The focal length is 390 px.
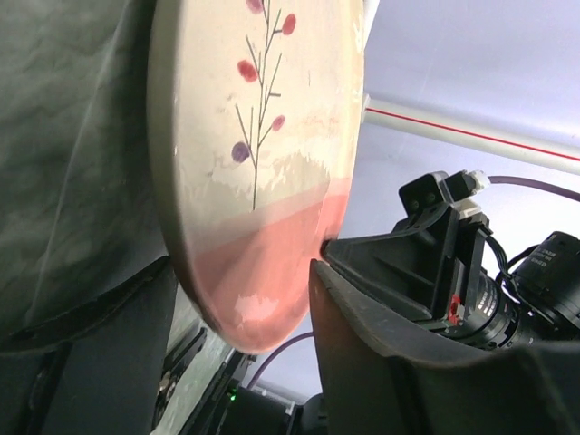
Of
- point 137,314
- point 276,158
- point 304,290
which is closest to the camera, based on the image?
point 137,314

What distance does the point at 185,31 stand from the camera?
0.313 feet

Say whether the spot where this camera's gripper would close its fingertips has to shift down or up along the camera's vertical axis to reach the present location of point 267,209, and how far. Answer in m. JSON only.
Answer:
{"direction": "up", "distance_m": 0.022}

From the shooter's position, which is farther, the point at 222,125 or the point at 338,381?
the point at 222,125

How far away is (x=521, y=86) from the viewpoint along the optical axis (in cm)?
47.6

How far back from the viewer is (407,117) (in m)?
0.417

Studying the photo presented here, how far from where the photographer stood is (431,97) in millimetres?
503

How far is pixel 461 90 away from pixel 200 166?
465mm

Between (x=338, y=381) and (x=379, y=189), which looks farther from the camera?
(x=379, y=189)

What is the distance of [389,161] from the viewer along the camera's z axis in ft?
1.763

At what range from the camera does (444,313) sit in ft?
0.845

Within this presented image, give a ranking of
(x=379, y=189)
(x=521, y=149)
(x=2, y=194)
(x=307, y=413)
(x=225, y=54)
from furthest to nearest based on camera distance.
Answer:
(x=379, y=189), (x=521, y=149), (x=307, y=413), (x=225, y=54), (x=2, y=194)

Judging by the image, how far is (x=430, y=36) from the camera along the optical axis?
1.584 ft

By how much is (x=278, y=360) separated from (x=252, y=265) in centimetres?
56.4

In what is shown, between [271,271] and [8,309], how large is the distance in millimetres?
113

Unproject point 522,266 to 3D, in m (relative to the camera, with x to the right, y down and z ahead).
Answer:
(0.184, 0.039, 0.324)

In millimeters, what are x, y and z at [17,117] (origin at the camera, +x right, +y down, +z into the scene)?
(-54, -20, 73)

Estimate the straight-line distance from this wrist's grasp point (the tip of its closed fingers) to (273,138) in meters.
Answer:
0.054

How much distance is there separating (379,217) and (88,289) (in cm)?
48.6

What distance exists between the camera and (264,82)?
5.71 inches

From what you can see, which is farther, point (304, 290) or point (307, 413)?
point (307, 413)

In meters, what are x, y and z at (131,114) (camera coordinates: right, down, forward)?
(-0.046, -0.030, 0.109)

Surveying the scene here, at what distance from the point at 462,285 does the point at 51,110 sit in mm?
266

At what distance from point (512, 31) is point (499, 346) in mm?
360

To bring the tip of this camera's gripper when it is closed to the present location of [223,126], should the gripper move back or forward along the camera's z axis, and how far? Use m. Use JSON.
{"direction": "back", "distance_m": 0.025}

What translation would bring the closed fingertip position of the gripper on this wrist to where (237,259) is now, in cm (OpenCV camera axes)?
(-0.2, -0.2, 0.1)

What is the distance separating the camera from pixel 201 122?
0.112 metres
